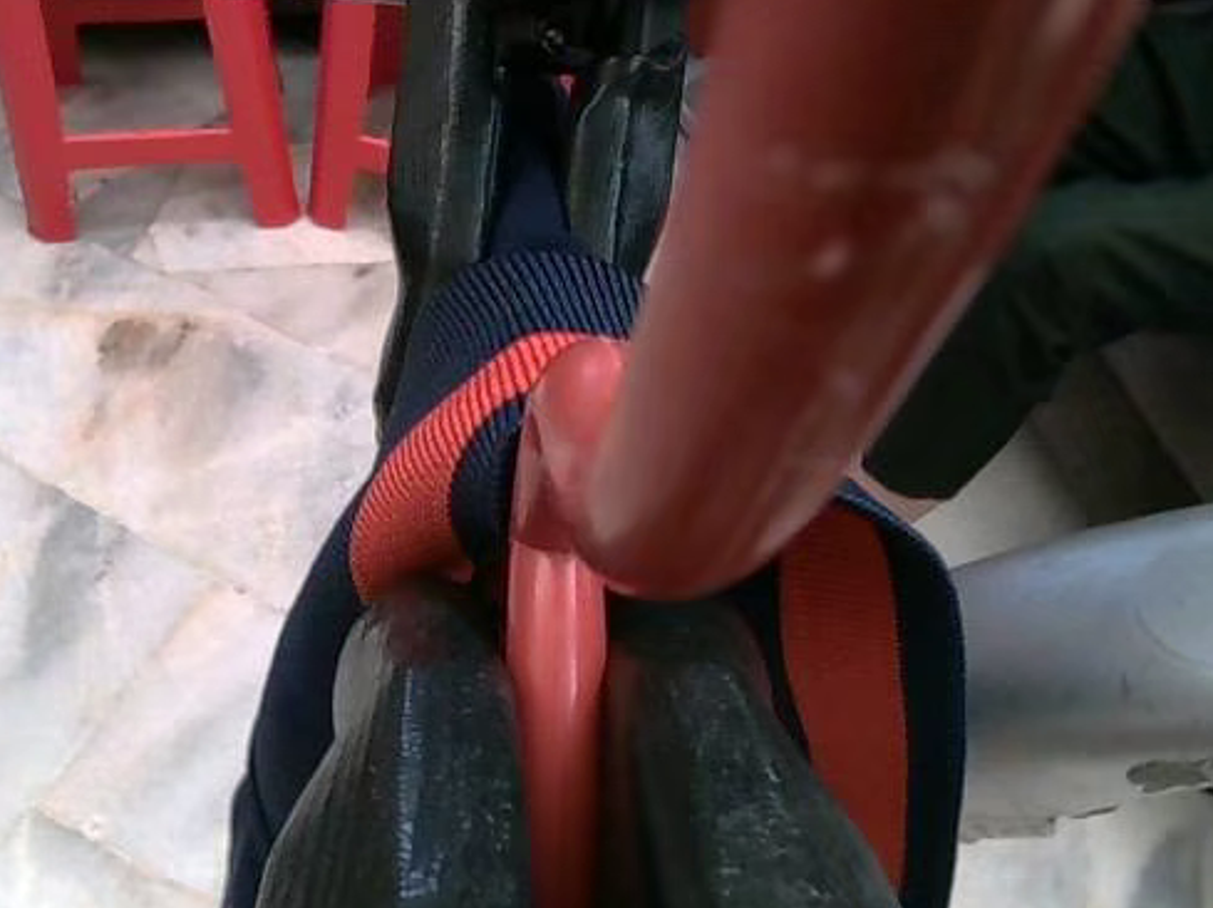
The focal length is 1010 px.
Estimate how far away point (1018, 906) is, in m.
0.962
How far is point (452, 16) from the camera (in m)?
0.134
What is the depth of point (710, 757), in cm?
6.3
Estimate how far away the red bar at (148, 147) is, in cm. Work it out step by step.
True size ≈ 20.0 cm
Opposite edges: (65, 153), (233, 141)
Apparent size = √((233 − 65)² + (153 − 141)²) = 168 px
Distance = focal length × true size / apparent size = 1010 × 20.0 / 168 = 120.2 cm
